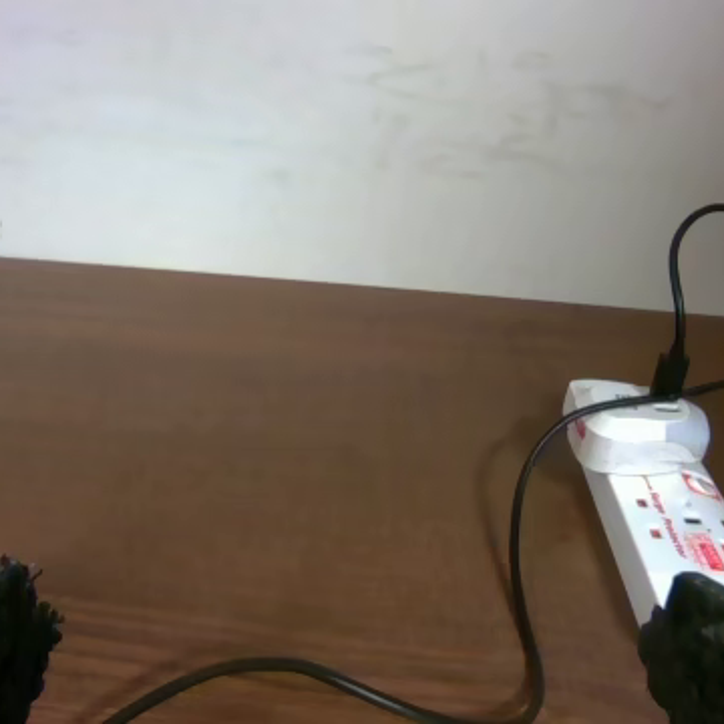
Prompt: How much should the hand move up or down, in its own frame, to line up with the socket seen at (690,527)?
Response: Move 13.9 centimetres down.

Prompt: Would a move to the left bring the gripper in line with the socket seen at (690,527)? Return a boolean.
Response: false

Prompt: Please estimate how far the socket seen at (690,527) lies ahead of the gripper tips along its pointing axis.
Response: 19.0 centimetres from the fingertips.

